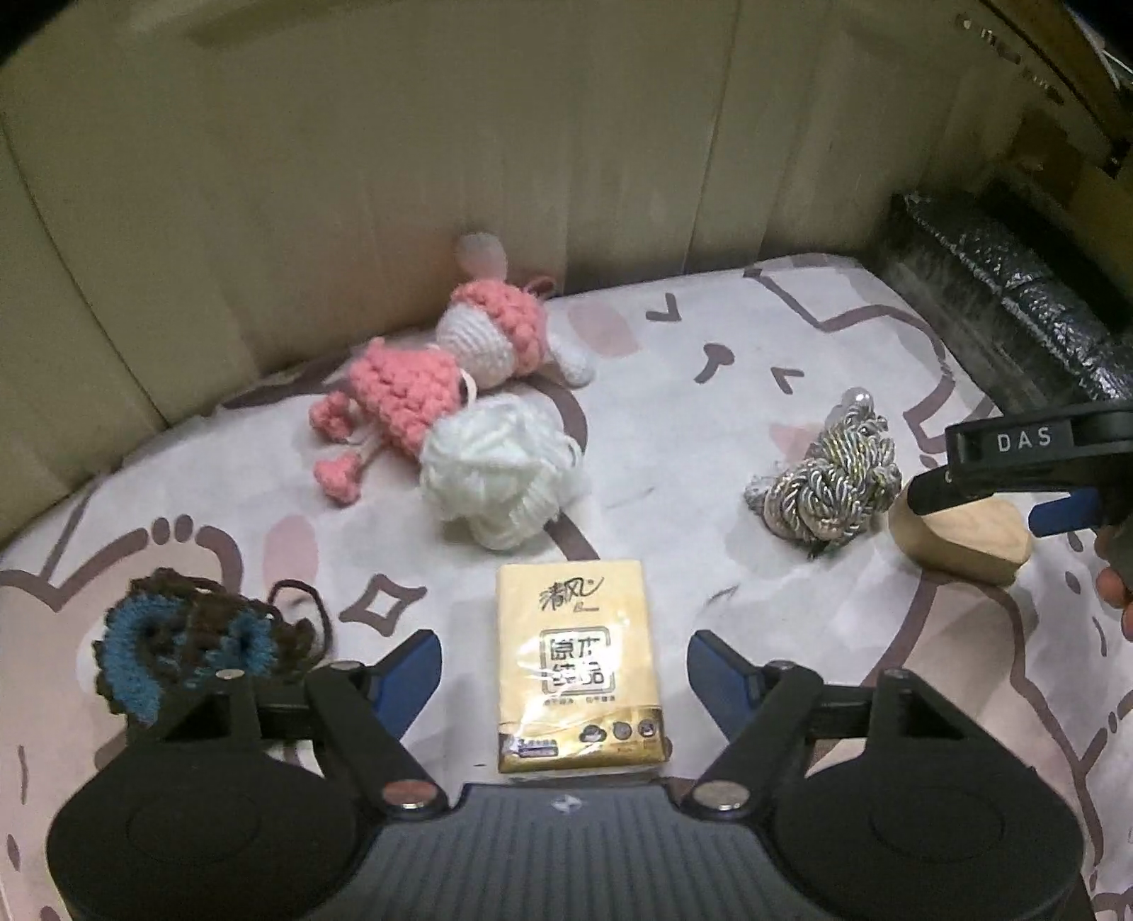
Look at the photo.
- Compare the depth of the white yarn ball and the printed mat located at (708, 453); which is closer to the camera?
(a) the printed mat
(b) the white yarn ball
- b
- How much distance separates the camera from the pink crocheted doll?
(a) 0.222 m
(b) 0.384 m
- a
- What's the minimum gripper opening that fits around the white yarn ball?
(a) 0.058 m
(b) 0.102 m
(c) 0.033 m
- a
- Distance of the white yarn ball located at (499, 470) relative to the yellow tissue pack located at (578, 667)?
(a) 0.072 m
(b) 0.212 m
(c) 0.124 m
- a
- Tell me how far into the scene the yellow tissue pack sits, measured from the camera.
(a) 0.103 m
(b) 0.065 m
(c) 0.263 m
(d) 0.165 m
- d
